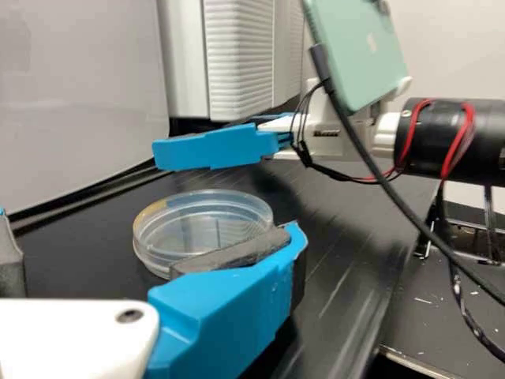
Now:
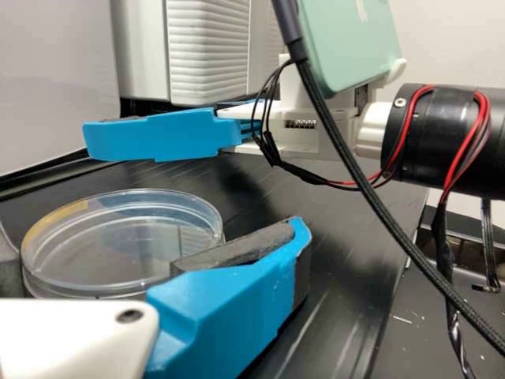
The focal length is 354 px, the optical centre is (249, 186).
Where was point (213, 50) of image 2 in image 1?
[245, 73]
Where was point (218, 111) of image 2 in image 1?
[259, 126]
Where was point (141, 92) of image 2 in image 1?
[185, 112]
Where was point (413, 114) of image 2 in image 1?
[417, 122]
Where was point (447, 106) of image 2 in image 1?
[442, 115]
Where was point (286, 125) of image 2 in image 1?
[315, 135]
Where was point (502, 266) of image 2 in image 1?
out of view
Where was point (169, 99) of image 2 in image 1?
[208, 117]
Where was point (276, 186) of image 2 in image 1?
[307, 185]
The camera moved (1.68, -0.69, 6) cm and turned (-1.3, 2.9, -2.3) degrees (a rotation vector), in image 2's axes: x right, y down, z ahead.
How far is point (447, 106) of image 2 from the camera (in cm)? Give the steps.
In image 1: (442, 115)
Lens distortion: small
Without the rotation = (442, 115) rotated by (1.3, -2.9, 2.3) degrees = (423, 116)
Disparity in x = 423 − 447 = -24 px
Pixels from centre = 423 − 249 = 174 px
Depth = (focal length × move right − pixels from centre × move ahead) ÷ disparity = (354 × 1.68 − 174 × 6) ÷ (-24) = (594.72 − 1044) ÷ (-24) = -449.28 ÷ (-24) = 18.7 cm
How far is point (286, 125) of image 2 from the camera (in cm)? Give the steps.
In image 1: (315, 135)
Lens distortion: small
Without the rotation = (315, 135) rotated by (1.3, -2.9, 2.3) degrees = (299, 130)
Disparity in x = 299 − 286 = 13 px
Pixels from centre = 299 − 249 = 50 px
Depth = (focal length × move right − pixels from centre × move ahead) ÷ disparity = (354 × 1.68 − 50 × 6) ÷ 13 = (594.72 − 300) ÷ 13 = 294.72 ÷ 13 = 22.7 cm
